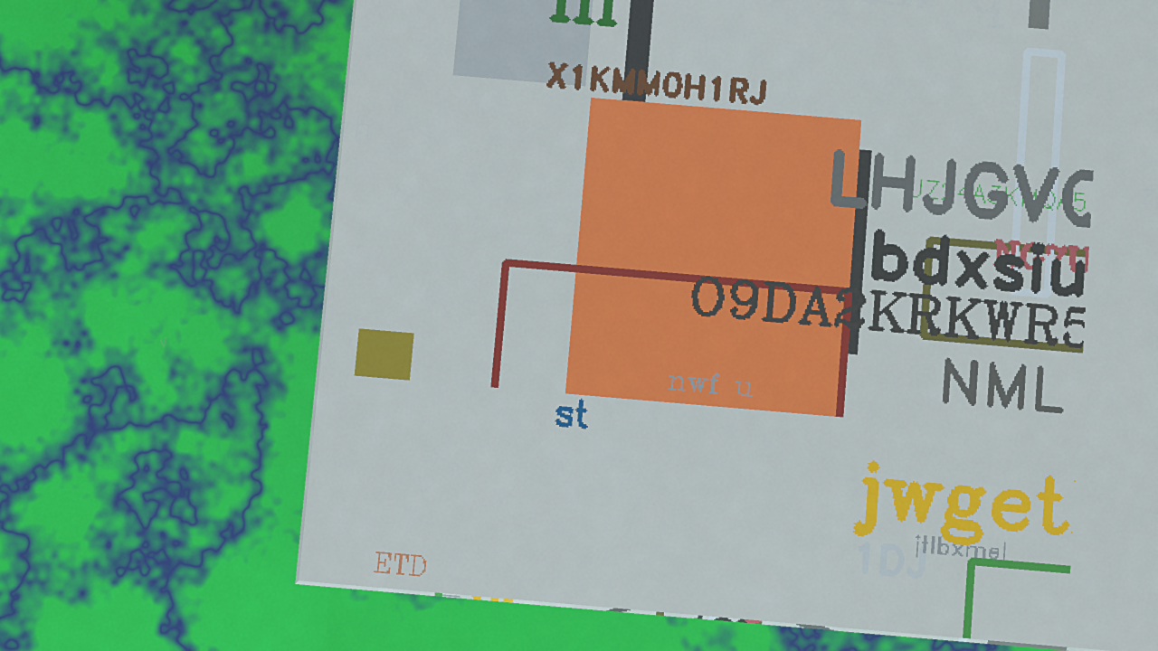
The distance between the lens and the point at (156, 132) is 48.5cm.
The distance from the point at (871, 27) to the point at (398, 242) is 11.7cm.
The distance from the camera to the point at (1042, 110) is 42.6cm.
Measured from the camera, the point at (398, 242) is 42.3cm away.
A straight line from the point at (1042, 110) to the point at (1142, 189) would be 2.8cm long.
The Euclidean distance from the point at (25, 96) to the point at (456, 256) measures 13.8cm.
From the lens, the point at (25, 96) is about 48.6cm away.
